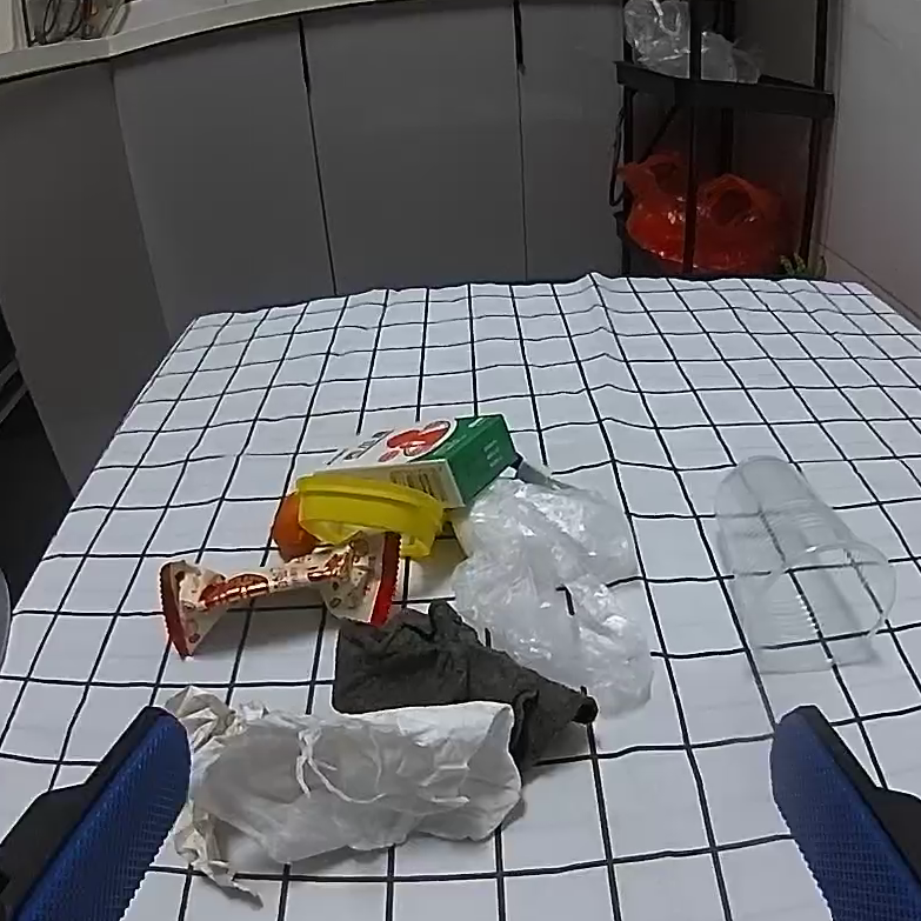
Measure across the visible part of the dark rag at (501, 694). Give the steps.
Physical span ≈ 10.1 cm
Endpoints: (337, 637), (591, 726)
Span in pixels = √((591 - 337)² + (726 - 637)²) = 269 px
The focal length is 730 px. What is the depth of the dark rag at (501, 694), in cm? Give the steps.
Distance = focal length × physical span / span in pixels = 730 × 10.1 / 269 = 27.4 cm
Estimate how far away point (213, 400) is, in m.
0.520
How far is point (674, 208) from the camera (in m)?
0.915
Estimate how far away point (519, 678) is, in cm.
26.3
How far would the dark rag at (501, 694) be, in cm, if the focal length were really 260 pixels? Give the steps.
Distance = focal length × physical span / span in pixels = 260 × 10.1 / 269 = 9.8 cm
